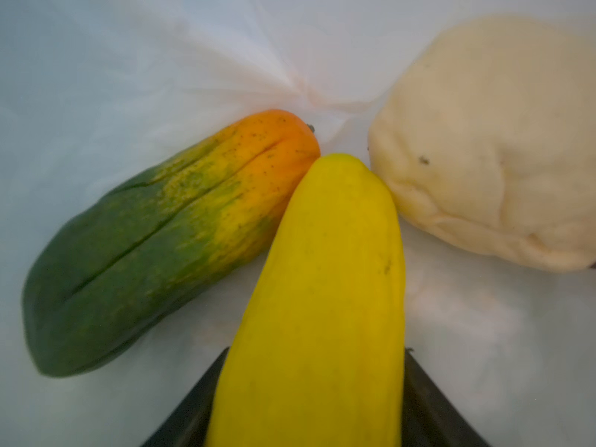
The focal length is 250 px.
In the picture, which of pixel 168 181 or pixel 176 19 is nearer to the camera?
pixel 168 181

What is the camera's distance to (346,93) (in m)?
0.162

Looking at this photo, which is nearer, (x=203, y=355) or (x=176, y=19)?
(x=203, y=355)

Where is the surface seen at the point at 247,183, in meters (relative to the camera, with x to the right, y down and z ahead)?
(-0.019, -0.015, 0.096)

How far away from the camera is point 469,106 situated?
63 millimetres

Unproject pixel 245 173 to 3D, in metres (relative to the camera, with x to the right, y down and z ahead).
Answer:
(-0.020, -0.018, 0.097)

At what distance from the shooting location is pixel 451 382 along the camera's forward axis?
3.65 inches

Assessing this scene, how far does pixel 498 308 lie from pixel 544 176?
0.065 meters

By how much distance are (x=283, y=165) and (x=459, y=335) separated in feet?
0.312

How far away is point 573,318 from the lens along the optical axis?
0.093 metres

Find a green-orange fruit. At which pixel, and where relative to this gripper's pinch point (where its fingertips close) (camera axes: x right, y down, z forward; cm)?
[166,239], offset (-5.2, -4.2, -0.2)

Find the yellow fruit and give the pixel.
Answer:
(320, 278)

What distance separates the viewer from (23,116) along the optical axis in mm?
203

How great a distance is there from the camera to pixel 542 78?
2.44 inches

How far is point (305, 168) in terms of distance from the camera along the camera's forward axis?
101 mm

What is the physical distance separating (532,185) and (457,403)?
3.05 inches

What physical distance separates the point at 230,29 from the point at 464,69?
0.215m

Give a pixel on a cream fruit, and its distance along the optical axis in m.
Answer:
(507, 147), 0.059 m

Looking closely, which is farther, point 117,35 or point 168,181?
point 117,35

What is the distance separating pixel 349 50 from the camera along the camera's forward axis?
0.180m
